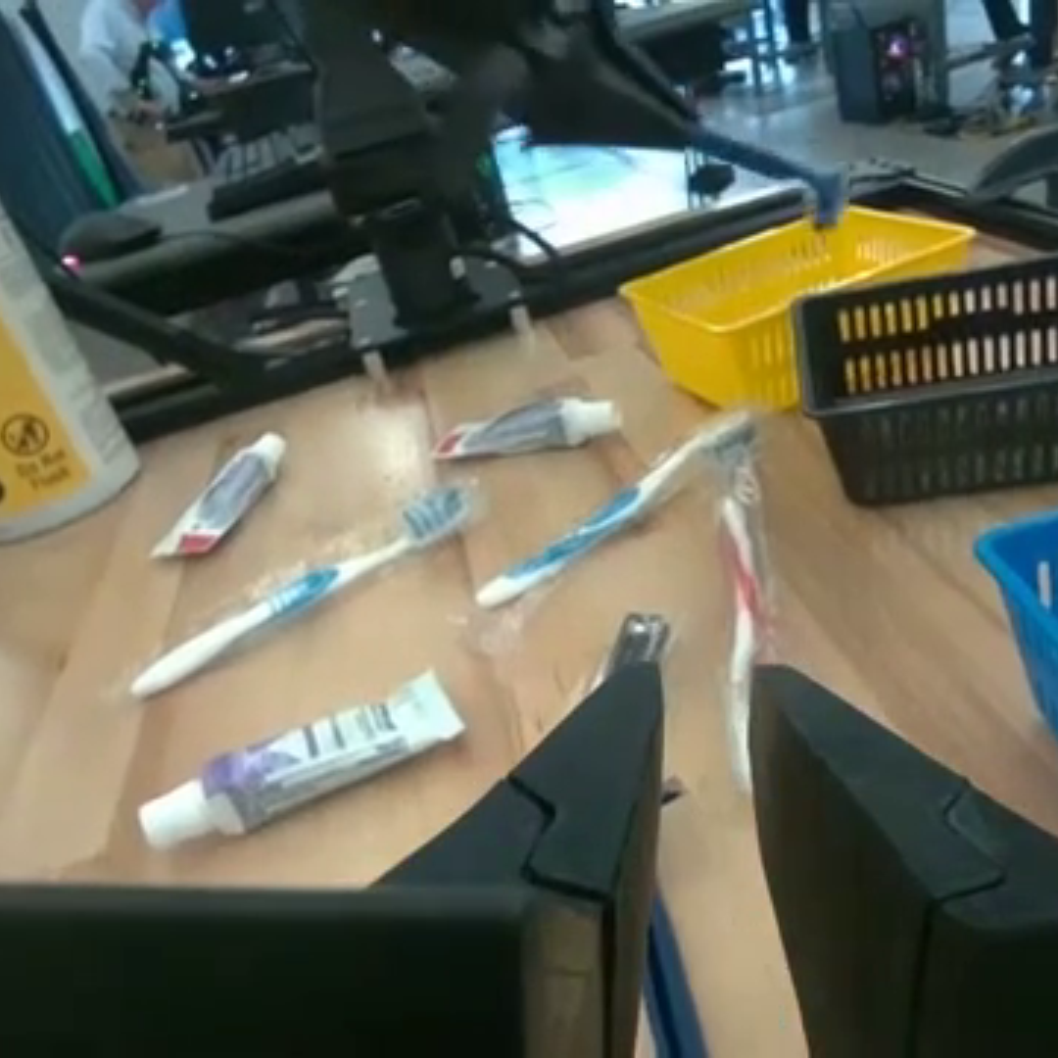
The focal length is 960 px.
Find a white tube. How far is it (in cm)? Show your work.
Position in the image: (263, 780)
Endpoints: (146, 833), (448, 697)
Size in pixels = √((448 − 146)² + (833 − 697)²) = 331 px
Actual size ≈ 10.0 cm
Depth = focal length × actual size / size in pixels = 960 × 10.0 / 331 = 29.0 cm
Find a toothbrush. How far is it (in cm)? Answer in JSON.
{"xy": [621, 512], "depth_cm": 40.9}
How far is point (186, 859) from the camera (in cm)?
30.1
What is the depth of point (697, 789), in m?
0.28
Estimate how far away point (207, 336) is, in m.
0.65
